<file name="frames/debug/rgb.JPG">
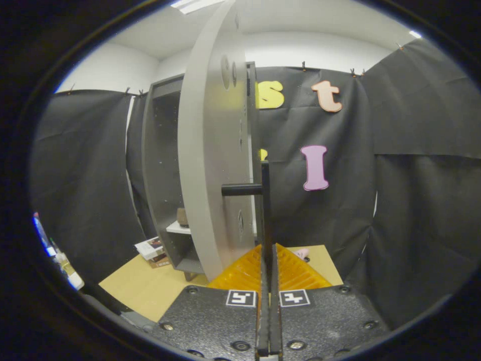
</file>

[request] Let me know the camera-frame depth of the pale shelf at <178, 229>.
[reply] I'd say 56.4cm.
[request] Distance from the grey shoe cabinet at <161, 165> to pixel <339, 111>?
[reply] Around 107.3cm.
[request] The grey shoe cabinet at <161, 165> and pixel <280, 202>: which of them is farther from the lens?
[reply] Pixel <280, 202> is further.
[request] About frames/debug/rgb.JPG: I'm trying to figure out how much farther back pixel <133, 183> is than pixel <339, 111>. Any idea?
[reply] I'd say 31.2cm.
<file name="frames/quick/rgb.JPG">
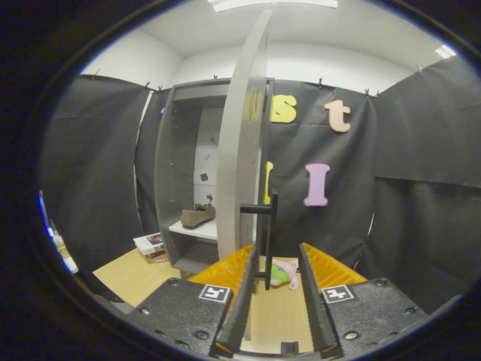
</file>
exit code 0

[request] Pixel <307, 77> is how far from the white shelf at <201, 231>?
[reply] Around 137.7cm, point to point.
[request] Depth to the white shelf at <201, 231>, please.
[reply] I'd estimate 58.6cm.
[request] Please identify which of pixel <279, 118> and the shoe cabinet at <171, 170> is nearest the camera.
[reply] Should be the shoe cabinet at <171, 170>.
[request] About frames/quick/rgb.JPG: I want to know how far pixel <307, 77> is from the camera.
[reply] Pixel <307, 77> sits about 94.1cm away.
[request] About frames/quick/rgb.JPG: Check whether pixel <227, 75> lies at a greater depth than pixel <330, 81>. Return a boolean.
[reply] true
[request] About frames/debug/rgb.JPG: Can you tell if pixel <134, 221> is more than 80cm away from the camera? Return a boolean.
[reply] true
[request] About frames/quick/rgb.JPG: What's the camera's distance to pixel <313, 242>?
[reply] The depth is 95.5cm.
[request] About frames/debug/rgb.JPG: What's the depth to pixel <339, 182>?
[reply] It's about 87.1cm away.
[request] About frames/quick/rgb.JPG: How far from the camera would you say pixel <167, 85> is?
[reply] Somewhere near 125.7cm.
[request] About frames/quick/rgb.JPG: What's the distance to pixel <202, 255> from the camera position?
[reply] Looks like 71.1cm.
